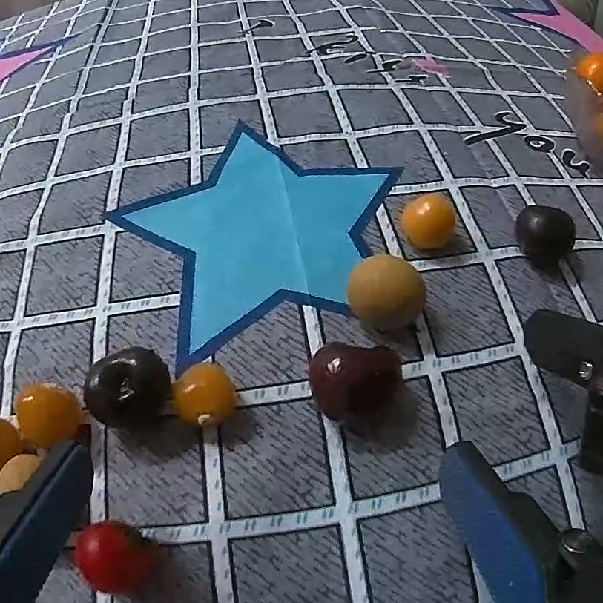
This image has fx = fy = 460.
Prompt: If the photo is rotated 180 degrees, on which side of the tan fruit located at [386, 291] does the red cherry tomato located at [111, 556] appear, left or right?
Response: right

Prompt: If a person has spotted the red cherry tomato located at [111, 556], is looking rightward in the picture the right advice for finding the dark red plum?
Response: yes

